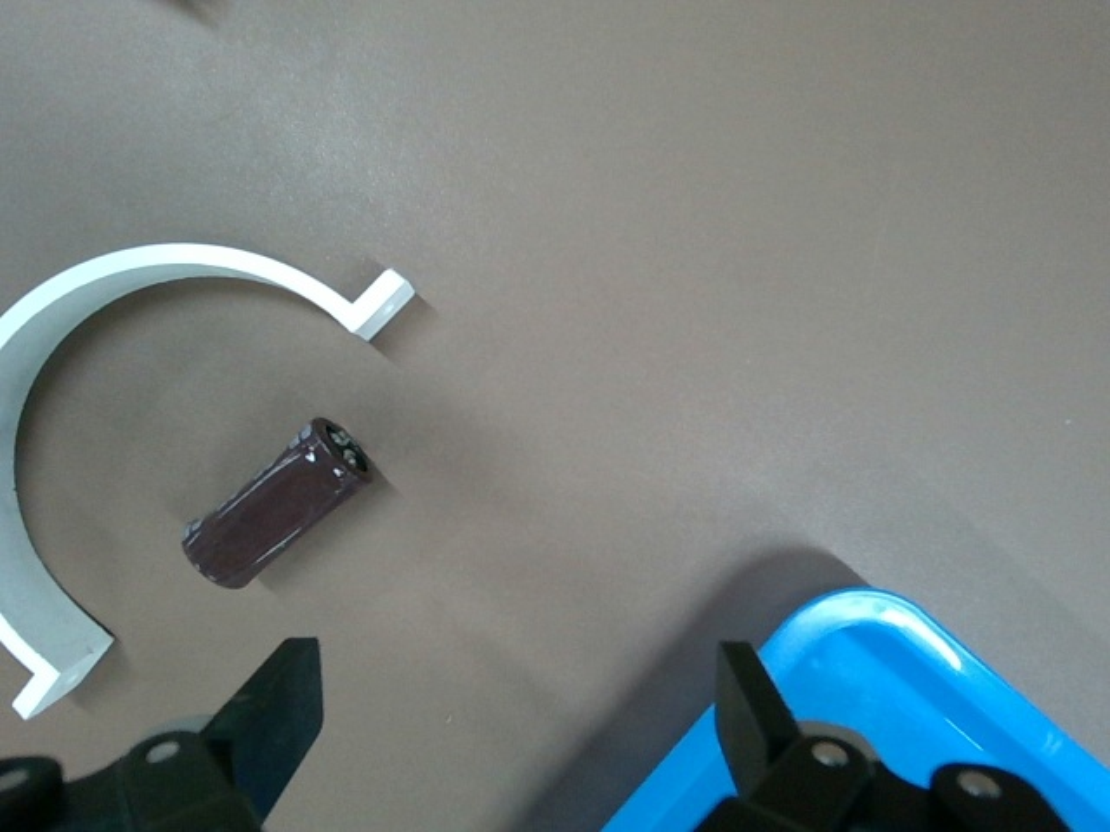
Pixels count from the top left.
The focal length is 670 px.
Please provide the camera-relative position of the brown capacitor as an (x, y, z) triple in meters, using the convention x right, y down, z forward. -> -0.080, 0.015, 0.225
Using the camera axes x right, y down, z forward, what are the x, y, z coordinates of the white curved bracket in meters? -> -0.184, 0.075, 0.240
